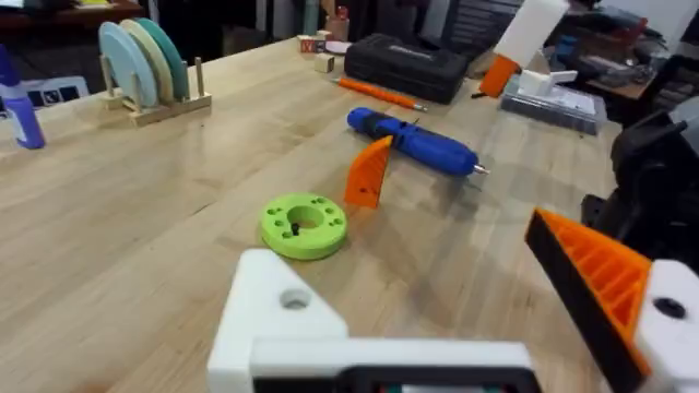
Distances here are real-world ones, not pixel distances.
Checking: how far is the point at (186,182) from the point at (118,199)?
about 71 millimetres

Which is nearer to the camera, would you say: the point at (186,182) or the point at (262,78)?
the point at (186,182)

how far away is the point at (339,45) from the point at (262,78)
about 272 millimetres

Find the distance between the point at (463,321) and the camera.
about 355 millimetres

